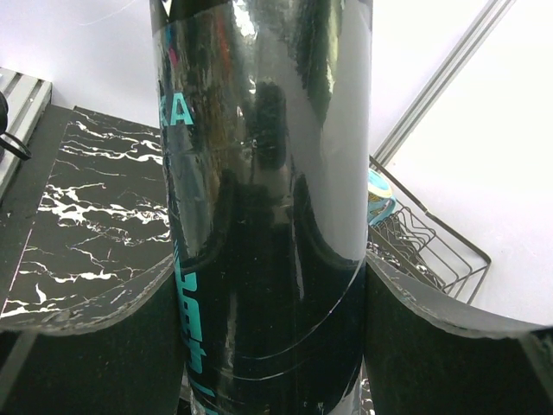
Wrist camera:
**Question:** Tell me the distance from the viewpoint to the spot at pixel x=459, y=62.
**Answer:** The depth is 71.4 cm.

**Question:** Can you tell me which is farther away, the spot at pixel x=365, y=54 or the spot at pixel x=10, y=245?
**Answer:** The spot at pixel x=10, y=245 lies farther out.

**Question:** How far from the camera would you say the spot at pixel x=287, y=161 is?
**Answer:** The depth is 8.3 cm.

**Question:** Compute the depth of the spot at pixel x=345, y=251 in camera coordinates.
**Answer:** That's 9.7 cm.

**Question:** depth from camera for the spot at pixel x=317, y=161
**Answer:** The depth is 8.6 cm.

